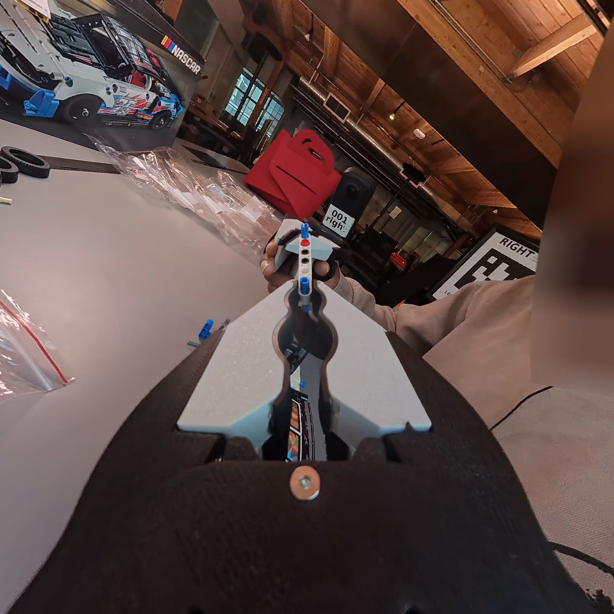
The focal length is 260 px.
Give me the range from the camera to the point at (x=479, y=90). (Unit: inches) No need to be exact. Around 123 inches.
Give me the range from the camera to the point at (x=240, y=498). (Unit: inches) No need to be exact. Around 2 inches.
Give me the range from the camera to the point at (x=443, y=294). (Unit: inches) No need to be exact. Around 34 inches.
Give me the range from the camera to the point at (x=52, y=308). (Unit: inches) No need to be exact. Around 8 inches.
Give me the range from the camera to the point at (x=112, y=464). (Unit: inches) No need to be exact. Around 2 inches.
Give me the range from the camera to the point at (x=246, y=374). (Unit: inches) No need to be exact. Around 3 inches.
